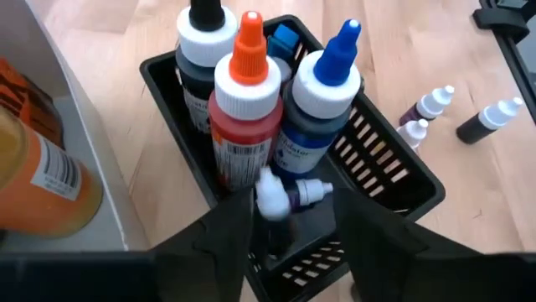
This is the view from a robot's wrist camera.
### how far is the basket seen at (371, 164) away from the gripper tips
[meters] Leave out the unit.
0.089

